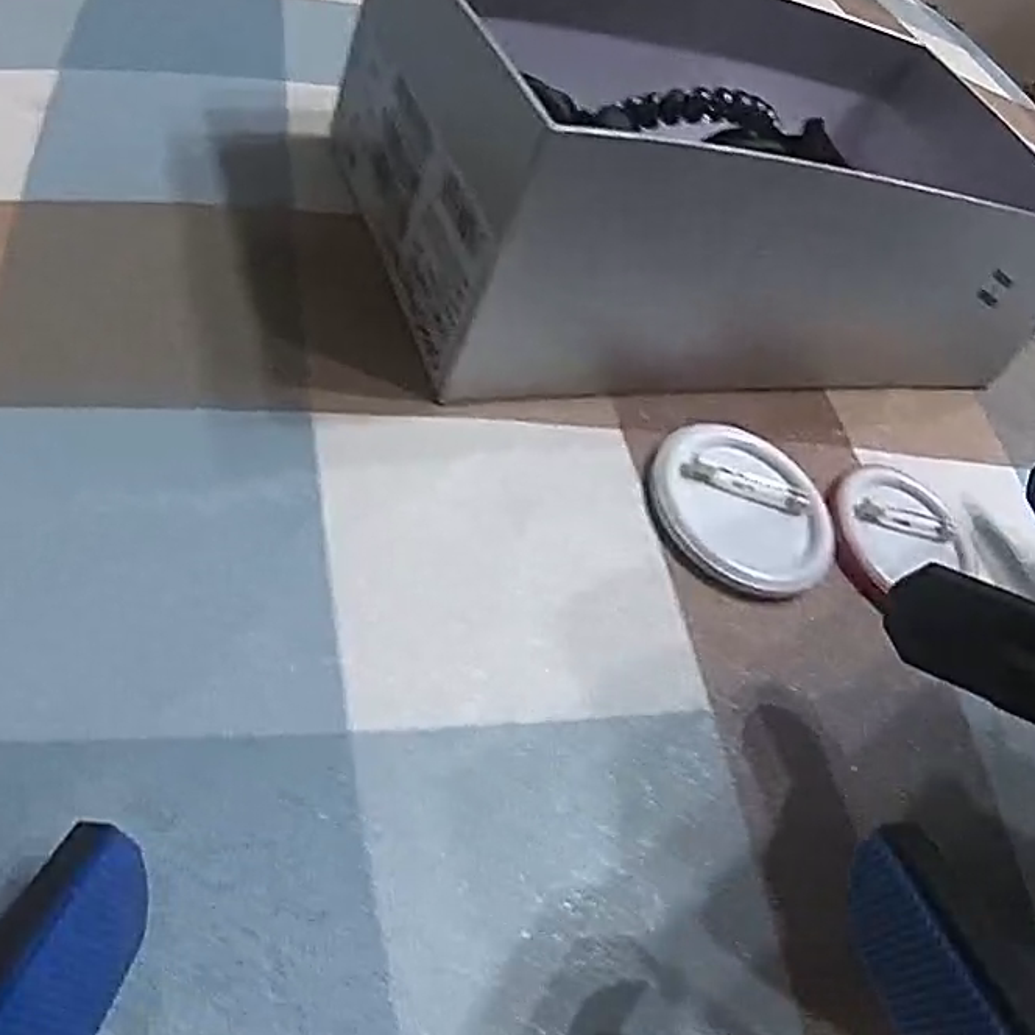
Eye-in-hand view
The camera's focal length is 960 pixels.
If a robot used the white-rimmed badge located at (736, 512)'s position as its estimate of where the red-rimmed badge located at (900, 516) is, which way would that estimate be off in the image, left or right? Left
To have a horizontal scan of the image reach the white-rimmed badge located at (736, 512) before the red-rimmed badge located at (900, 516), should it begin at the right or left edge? Left
